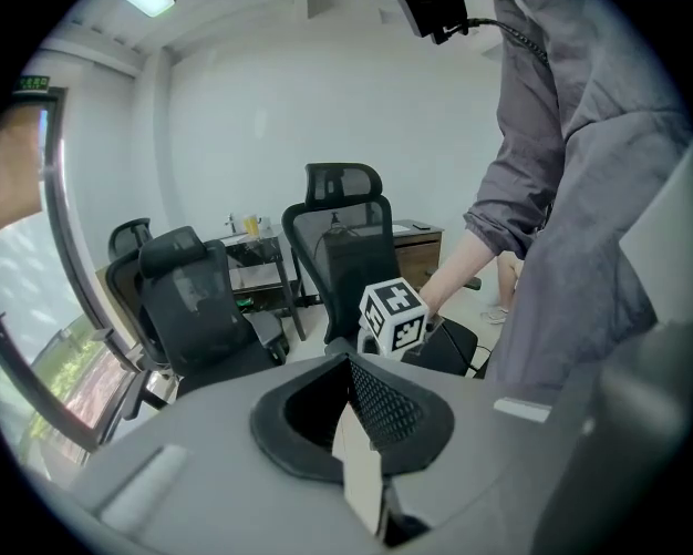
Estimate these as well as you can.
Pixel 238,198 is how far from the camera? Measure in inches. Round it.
46 in
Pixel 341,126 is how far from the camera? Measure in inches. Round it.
40 in
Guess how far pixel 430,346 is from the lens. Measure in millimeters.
612 mm
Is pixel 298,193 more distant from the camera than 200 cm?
no
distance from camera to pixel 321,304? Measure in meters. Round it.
1.74 m
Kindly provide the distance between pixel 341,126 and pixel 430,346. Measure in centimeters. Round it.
155 cm
